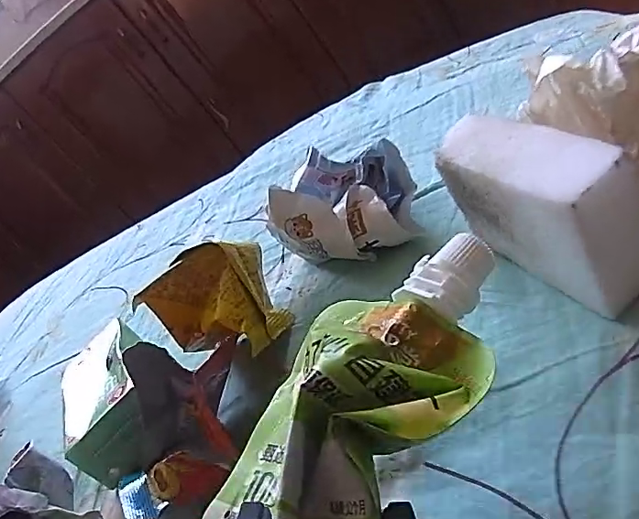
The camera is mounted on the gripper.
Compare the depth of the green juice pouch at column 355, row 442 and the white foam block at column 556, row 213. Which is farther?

The white foam block

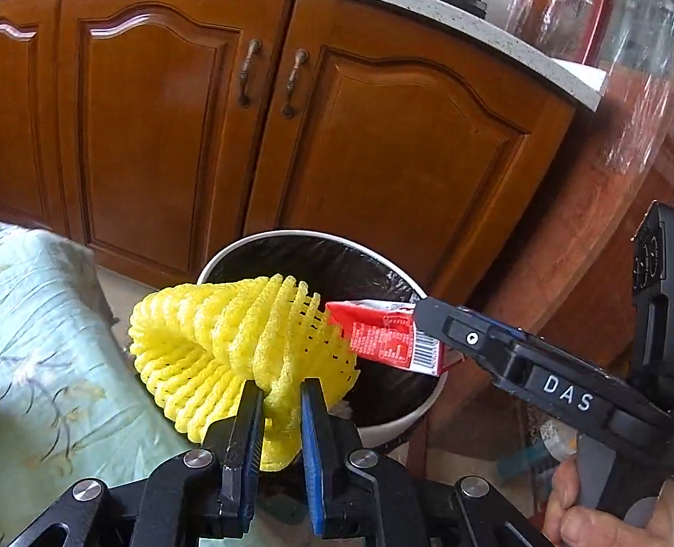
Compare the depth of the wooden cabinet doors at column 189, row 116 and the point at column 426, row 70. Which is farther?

The wooden cabinet doors at column 189, row 116

